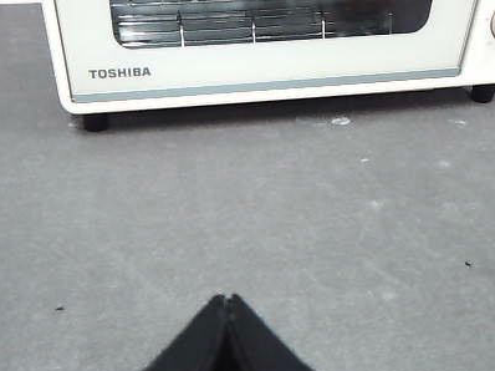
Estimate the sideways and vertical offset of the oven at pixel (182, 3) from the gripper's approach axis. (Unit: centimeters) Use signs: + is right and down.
[-3.0, -6.2]

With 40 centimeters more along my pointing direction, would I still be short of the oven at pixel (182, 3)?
nope

